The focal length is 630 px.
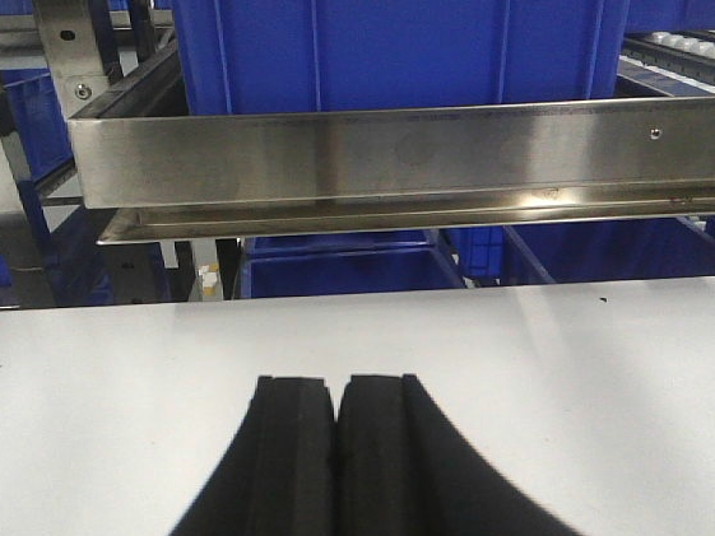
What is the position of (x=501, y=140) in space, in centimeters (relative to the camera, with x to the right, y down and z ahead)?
(11.3, -10.0, 49.9)

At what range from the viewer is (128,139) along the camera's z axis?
45.4 centimetres

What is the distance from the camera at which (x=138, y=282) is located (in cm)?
68.3

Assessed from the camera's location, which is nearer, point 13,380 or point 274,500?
point 274,500

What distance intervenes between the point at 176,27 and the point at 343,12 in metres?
0.120

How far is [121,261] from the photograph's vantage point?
66.4 centimetres

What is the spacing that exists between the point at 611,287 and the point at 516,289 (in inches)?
3.60

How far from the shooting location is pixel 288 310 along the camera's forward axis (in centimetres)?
55.1

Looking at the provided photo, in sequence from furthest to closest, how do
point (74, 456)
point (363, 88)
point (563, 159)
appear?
point (563, 159)
point (363, 88)
point (74, 456)

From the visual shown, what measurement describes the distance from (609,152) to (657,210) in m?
0.089

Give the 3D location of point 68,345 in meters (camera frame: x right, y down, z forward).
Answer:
(-0.237, 0.064, 0.513)

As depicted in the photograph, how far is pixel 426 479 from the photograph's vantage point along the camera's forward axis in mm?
83

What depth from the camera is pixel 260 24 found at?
0.434 m

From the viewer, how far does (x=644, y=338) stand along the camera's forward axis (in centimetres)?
54.4

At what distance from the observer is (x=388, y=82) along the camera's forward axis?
46.3 centimetres

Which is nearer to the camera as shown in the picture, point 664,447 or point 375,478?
point 375,478

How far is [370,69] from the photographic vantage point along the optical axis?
0.456m

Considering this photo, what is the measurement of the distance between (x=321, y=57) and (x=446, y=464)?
0.406 m

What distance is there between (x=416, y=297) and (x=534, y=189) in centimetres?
13.8

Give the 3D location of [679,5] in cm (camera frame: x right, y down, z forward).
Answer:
(50.4, -41.3, 100.7)

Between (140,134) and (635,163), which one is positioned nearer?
(140,134)

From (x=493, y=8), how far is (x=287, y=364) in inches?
12.10

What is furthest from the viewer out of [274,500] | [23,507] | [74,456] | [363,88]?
[363,88]
